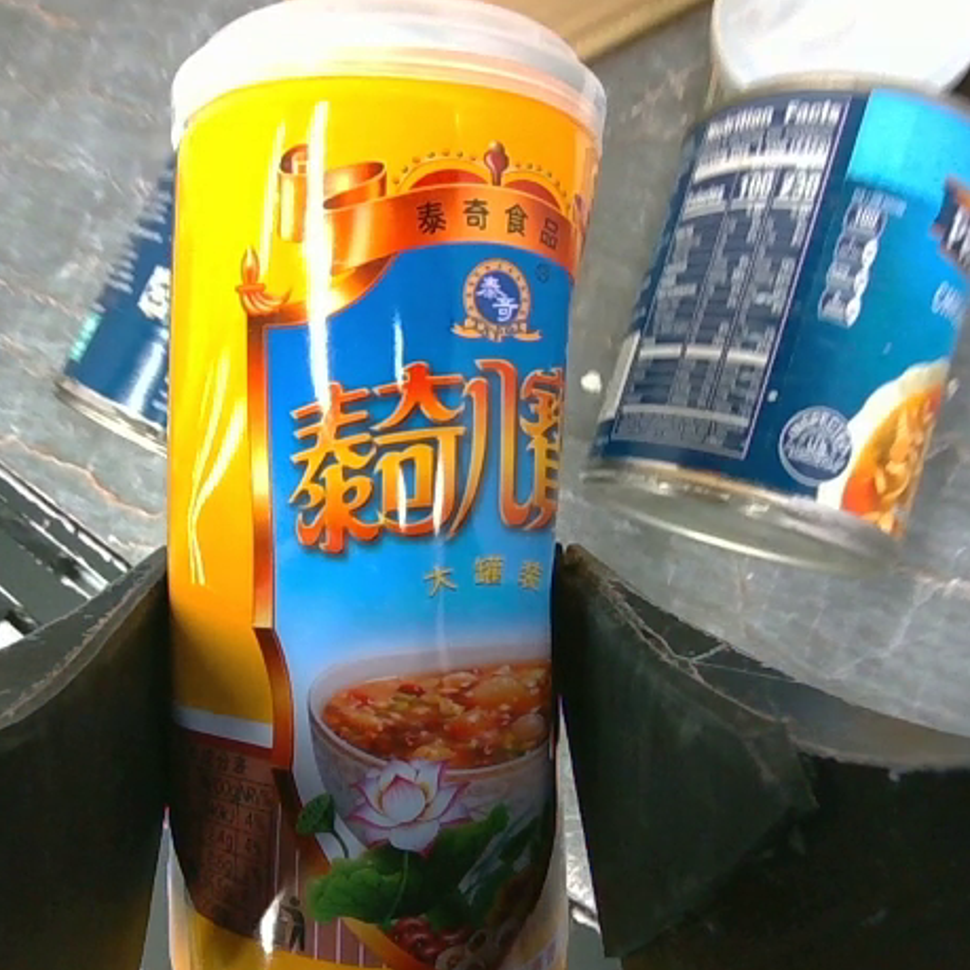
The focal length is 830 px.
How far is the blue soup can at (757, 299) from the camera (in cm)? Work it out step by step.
Real size ~ 7.4 cm
Endpoints: (652, 268), (950, 357)
Size in the image = sqrt((950 - 652)**2 + (357 - 268)**2) = 311 px
Distance from the camera = focal length * real size / size in the image = 830 * 7.4 / 311 = 19.7 cm
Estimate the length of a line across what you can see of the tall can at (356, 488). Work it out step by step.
Real size ~ 5.1 cm
Endpoints: (171, 486), (556, 491)
Size in the image = sqrt((556 - 171)**2 + (491 - 486)**2) = 385 px
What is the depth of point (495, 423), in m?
0.098
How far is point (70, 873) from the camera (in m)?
0.087
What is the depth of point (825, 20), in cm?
21.6
